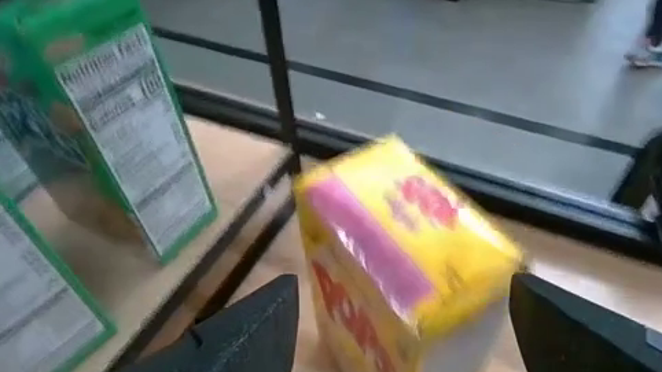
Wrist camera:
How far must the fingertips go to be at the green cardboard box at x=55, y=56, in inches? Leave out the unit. 5.1
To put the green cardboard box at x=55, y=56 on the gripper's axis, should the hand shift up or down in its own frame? up
